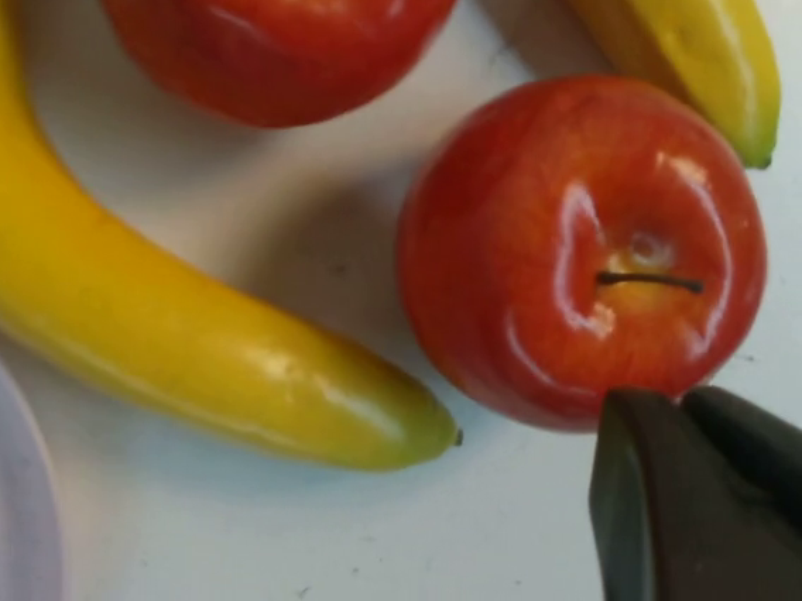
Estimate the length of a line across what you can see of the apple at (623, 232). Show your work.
Physical span ≈ 7.2 cm
Edge pixels: (407, 312), (748, 187)
Apparent span = √((748 − 407)² + (312 − 187)²) = 363 px
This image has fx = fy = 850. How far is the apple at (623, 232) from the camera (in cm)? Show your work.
Depth = focal length × physical span ÷ apparent span = 850 × 7.2 ÷ 363 = 16.9 cm
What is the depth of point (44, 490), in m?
0.22
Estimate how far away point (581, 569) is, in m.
0.24
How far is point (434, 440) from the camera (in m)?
0.21
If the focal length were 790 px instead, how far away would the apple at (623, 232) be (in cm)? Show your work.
Depth = focal length × physical span ÷ apparent span = 790 × 7.2 ÷ 363 = 15.7 cm
